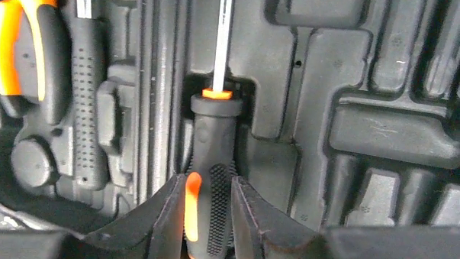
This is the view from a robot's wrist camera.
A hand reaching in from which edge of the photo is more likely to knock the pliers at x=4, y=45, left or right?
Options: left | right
left
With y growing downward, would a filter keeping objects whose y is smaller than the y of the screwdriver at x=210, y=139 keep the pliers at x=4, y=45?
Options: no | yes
yes
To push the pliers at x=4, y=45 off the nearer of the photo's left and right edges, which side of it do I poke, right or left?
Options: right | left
right
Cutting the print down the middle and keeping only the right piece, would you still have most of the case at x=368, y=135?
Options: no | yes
yes
